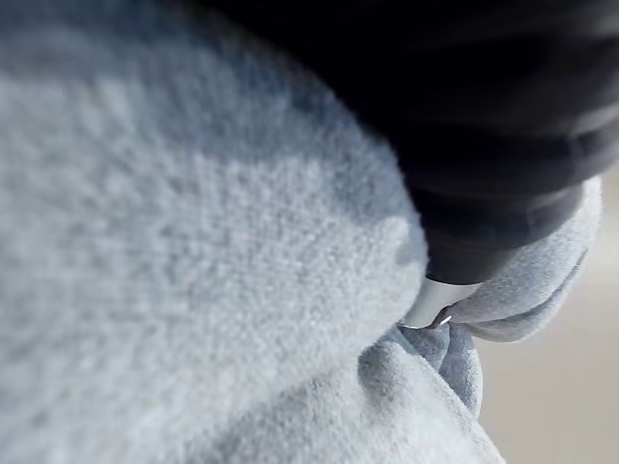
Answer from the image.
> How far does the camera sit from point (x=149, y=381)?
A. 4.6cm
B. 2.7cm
A. 4.6cm
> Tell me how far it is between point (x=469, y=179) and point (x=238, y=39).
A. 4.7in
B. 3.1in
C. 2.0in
C. 2.0in
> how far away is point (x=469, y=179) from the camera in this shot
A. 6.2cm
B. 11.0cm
A. 6.2cm
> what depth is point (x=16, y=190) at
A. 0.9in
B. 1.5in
B. 1.5in
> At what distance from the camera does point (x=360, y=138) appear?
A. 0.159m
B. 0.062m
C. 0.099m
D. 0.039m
B. 0.062m
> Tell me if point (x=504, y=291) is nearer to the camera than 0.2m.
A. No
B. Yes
B. Yes
